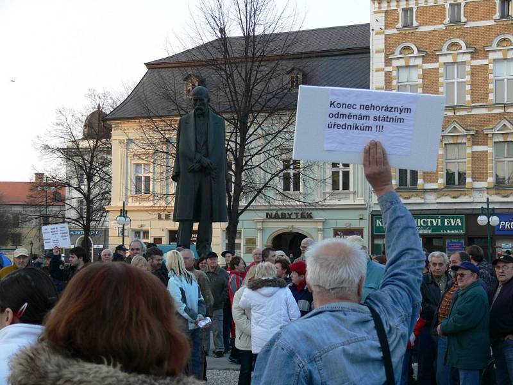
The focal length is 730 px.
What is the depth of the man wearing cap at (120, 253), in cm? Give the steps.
Endpoints: (119, 244), (119, 261)
Real span ≈ 28.5 cm
Span in the image = 261 − 244 = 17 px
Distance from the camera = focal length × real span / span in the image = 730 × 28.5 / 17 = 1223.8 cm
